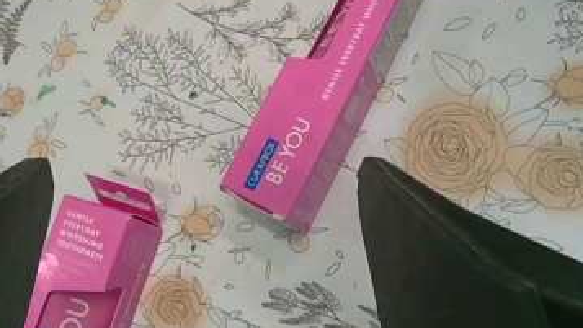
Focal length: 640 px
What's the sideways correction so the jaws line up with the pink carton near 296,144, in cm?
3.6 cm right
What's the camera's distance to the pink carton near 296,144, in cm?
approximately 25.7 cm
